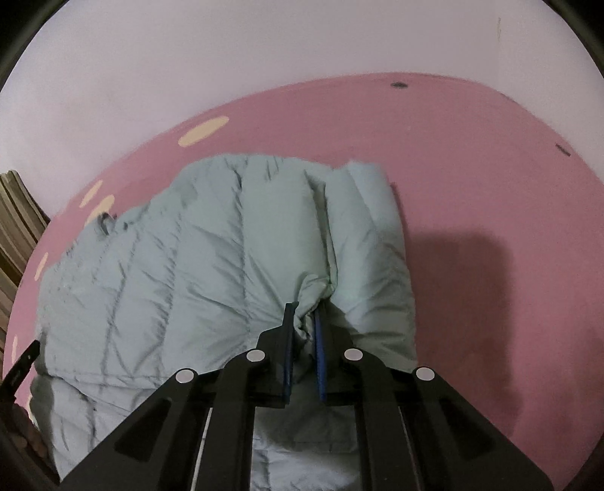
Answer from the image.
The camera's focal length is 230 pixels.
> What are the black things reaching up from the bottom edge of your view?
Your gripper's fingers
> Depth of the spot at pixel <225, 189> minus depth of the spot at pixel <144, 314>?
51 mm
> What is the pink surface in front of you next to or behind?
The pink surface is behind the pale quilted fabric item.
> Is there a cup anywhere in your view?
No, there is no cup in view.
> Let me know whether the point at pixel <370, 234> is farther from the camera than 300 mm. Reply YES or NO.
NO
